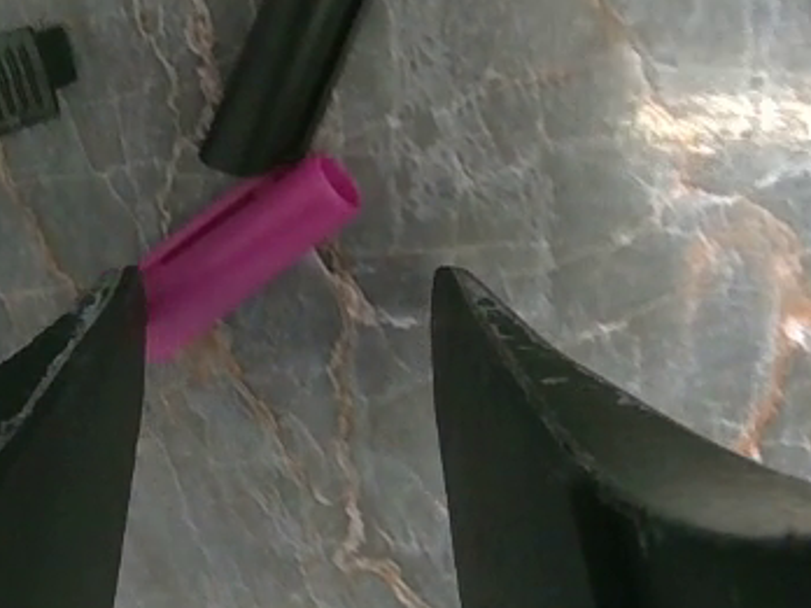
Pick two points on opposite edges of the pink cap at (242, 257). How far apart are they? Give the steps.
Actual span ≈ 1.4 cm
Edge pixels: (206, 210), (262, 284)
Span in pixels = √((262 - 206)² + (284 - 210)²) = 93 px
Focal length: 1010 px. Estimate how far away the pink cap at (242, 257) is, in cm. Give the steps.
Distance = focal length × actual span / span in pixels = 1010 × 1.4 / 93 = 15.2 cm
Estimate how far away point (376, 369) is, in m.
0.163
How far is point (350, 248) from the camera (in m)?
0.157
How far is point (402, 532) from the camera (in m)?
0.172
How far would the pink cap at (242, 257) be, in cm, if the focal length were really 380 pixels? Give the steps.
Distance = focal length × actual span / span in pixels = 380 × 1.4 / 93 = 5.7 cm
